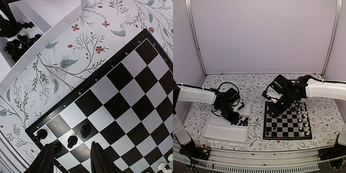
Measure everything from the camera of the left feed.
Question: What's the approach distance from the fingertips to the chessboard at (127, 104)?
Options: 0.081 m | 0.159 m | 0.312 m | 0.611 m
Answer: 0.081 m

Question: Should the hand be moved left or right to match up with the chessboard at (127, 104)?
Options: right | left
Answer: right

